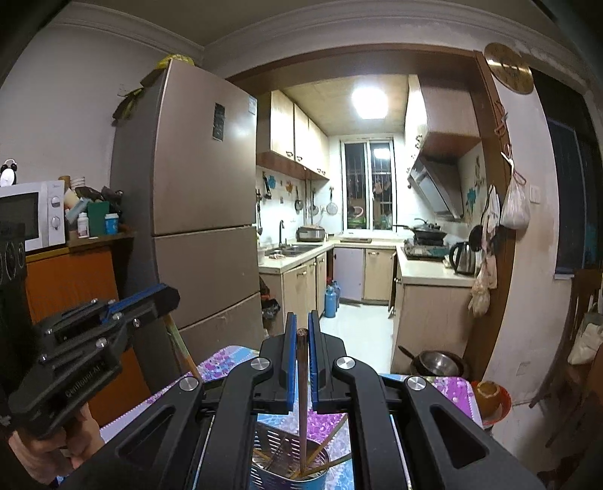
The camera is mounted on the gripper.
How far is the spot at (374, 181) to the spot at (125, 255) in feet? 10.2 ft
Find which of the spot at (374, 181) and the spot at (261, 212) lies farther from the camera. the spot at (374, 181)
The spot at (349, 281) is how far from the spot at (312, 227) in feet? 2.8 ft
